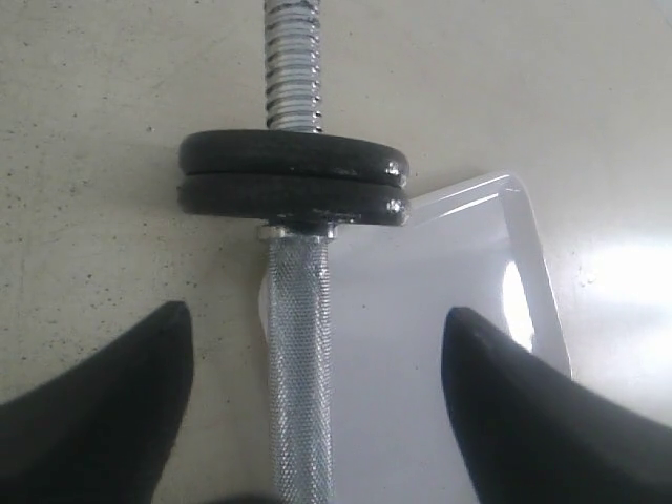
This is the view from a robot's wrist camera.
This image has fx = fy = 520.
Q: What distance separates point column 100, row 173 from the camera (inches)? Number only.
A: 7.5
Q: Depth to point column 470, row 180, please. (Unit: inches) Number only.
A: 13.3
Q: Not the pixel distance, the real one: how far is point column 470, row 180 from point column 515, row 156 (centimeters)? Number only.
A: 5.9
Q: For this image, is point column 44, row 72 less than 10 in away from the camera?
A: Yes.
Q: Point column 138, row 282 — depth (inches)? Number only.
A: 7.7
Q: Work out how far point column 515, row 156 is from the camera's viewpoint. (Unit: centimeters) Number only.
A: 37.4
